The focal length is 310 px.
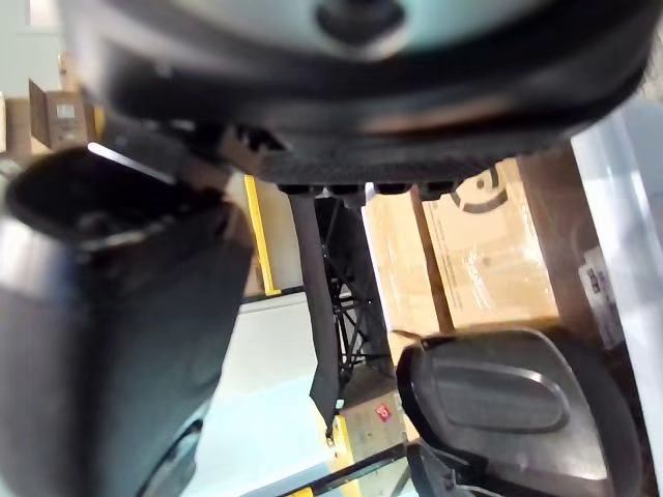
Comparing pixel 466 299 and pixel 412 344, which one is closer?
pixel 466 299

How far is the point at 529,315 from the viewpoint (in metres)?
0.295

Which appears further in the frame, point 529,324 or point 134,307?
point 529,324

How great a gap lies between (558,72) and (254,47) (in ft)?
0.144

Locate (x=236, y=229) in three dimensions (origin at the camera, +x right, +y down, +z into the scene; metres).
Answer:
(-0.020, -0.005, 0.061)

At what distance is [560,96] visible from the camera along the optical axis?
0.161 feet

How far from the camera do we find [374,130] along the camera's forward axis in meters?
0.053

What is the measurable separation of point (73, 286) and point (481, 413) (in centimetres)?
41.0

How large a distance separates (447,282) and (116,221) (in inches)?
15.60

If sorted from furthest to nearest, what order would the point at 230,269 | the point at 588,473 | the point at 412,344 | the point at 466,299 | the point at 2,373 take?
the point at 412,344 → the point at 466,299 → the point at 588,473 → the point at 230,269 → the point at 2,373

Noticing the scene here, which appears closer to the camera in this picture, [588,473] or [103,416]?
[103,416]

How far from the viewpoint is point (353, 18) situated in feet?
0.134

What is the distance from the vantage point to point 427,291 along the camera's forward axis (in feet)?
1.443

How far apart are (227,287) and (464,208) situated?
0.336 meters

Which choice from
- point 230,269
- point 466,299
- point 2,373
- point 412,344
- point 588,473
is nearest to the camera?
point 2,373

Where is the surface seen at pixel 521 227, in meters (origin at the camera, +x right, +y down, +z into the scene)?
(0.169, -0.025, 0.291)

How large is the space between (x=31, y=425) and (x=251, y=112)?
0.186ft

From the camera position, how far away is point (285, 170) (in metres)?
0.069

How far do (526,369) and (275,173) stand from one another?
31.0cm

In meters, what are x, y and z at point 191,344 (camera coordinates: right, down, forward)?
(-0.028, 0.017, 0.060)

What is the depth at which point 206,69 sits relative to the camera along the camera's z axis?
43mm

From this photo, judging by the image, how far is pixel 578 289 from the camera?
265mm

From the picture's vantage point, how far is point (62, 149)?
0.049 metres
